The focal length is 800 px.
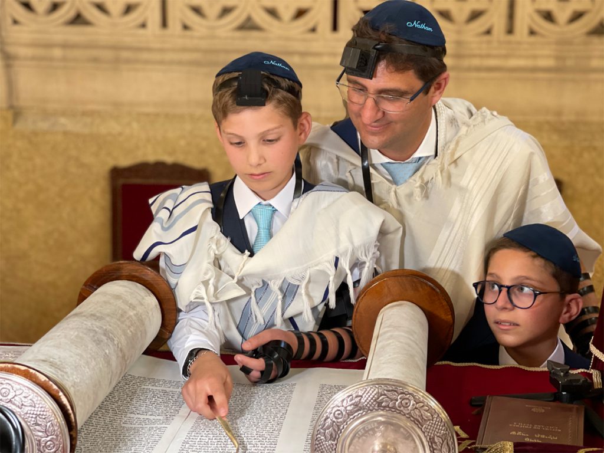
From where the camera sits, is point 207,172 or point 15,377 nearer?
point 15,377

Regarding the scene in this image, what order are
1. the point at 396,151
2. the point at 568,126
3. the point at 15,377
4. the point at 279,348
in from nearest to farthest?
the point at 15,377 < the point at 279,348 < the point at 396,151 < the point at 568,126

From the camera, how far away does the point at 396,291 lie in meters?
2.01

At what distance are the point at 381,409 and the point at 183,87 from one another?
2863 mm

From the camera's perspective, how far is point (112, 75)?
4074 mm

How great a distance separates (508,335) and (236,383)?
72cm

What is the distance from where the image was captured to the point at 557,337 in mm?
2174

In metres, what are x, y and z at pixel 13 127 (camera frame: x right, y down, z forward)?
(-1.50, -0.51, 4.16)

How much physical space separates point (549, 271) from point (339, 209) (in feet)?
1.87

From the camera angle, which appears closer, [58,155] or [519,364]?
[519,364]

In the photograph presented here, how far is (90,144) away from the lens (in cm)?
414

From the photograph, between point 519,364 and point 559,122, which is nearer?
point 519,364

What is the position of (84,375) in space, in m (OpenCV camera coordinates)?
(-0.45, 0.31, 1.64)

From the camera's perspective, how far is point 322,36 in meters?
3.97

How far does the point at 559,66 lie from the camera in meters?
3.89

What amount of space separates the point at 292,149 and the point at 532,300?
73 centimetres

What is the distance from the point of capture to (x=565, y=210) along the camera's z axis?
2381 millimetres

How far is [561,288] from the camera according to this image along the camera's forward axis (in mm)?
2084

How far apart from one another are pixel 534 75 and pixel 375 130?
6.34 ft

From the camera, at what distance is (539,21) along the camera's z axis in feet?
12.7

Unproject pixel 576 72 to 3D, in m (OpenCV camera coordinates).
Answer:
(1.34, -0.75, 3.90)

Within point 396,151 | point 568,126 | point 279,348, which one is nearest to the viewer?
point 279,348

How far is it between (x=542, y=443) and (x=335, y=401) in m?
0.43
